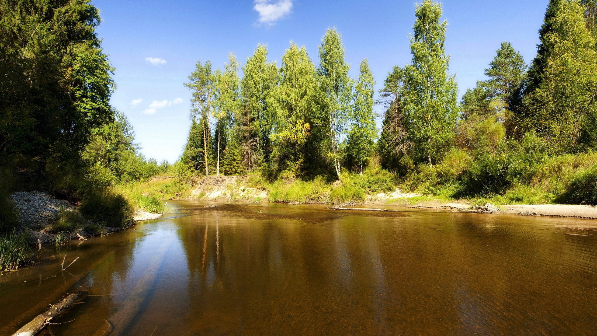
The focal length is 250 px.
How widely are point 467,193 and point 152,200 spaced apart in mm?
24253

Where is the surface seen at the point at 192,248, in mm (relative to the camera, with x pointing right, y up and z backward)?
(-3762, -2847, -8992)

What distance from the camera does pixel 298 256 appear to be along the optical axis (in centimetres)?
771

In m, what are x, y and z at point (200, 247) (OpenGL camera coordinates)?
(-3.51, -2.85, -9.09)

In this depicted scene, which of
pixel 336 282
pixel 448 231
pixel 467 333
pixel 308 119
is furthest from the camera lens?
pixel 308 119

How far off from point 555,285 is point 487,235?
187 inches

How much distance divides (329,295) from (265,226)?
871 cm

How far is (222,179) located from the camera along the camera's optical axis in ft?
120

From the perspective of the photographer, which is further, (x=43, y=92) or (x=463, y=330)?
(x=43, y=92)

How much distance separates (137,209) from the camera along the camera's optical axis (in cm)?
1770

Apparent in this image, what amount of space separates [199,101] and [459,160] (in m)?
32.4

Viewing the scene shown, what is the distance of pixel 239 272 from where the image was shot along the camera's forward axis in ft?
21.0

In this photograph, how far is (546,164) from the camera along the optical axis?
16.1 metres

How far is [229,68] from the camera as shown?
41.4 m

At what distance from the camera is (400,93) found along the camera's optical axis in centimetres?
2617

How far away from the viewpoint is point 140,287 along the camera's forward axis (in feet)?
18.3

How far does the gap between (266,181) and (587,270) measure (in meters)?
29.5

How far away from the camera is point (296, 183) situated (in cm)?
3030

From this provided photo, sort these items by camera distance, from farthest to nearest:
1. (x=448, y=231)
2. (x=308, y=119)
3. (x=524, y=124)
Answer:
1. (x=308, y=119)
2. (x=524, y=124)
3. (x=448, y=231)

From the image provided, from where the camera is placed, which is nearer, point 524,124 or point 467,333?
point 467,333

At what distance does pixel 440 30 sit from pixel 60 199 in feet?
99.9

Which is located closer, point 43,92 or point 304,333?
point 304,333

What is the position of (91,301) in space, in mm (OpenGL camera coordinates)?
(-3937, -2535, -4840)
